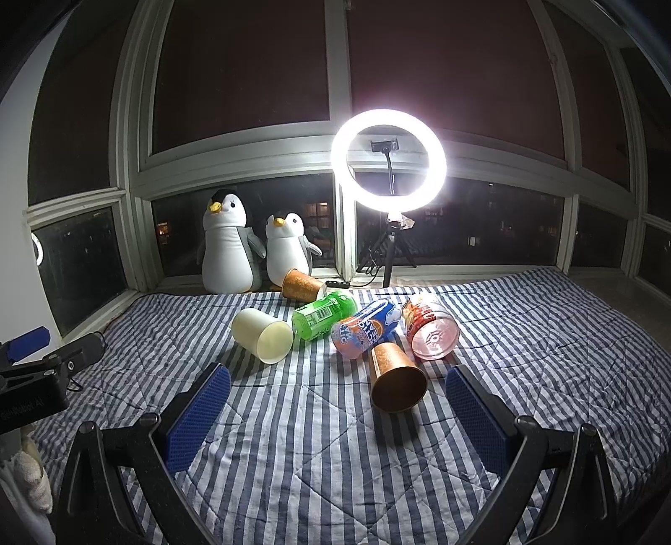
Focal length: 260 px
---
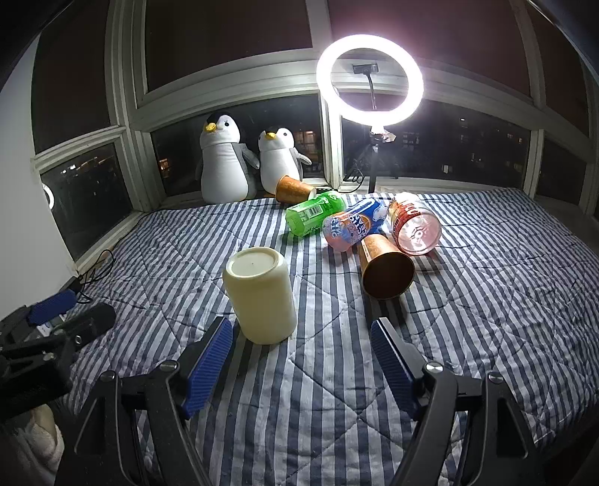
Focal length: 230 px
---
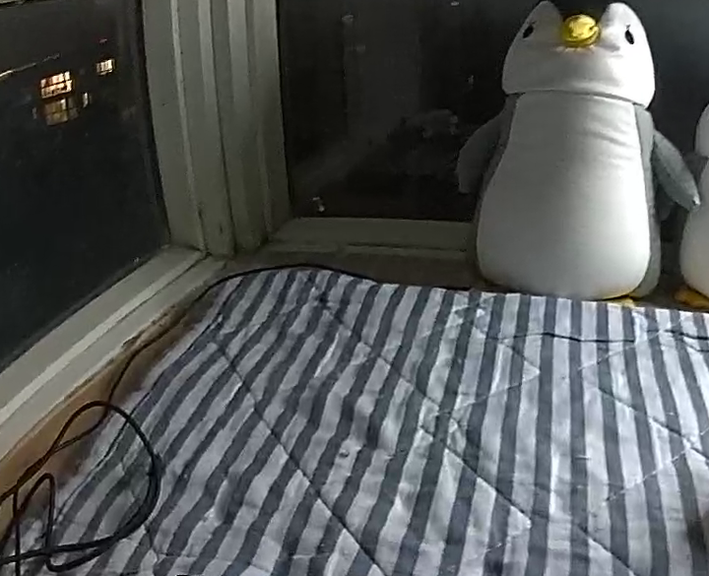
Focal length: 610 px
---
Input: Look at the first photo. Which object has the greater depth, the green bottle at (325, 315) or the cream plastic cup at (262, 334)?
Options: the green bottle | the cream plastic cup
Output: the green bottle
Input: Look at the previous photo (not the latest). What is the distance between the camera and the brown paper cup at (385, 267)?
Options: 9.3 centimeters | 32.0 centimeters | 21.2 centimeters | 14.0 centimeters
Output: 32.0 centimeters
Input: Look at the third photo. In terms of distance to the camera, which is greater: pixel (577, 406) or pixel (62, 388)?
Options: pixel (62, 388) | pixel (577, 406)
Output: pixel (62, 388)
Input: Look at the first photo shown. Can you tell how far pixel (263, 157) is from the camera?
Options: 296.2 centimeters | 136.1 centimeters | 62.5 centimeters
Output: 62.5 centimeters
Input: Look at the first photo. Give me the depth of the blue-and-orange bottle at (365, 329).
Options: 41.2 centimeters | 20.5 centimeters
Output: 41.2 centimeters
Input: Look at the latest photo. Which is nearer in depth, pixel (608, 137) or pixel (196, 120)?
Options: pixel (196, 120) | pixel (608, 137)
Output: pixel (608, 137)
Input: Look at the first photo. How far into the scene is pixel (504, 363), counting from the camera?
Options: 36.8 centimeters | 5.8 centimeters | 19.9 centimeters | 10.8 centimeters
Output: 36.8 centimeters
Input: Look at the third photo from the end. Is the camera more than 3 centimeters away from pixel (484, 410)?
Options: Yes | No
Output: Yes
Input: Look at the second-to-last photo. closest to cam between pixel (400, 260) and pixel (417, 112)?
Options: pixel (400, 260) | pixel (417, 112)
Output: pixel (400, 260)
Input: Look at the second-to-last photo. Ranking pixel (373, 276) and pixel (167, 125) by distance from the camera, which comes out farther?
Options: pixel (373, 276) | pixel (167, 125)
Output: pixel (167, 125)
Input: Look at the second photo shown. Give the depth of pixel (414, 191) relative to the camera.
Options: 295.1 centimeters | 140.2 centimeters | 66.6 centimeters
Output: 66.6 centimeters
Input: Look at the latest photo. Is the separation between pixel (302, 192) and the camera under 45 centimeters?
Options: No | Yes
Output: No
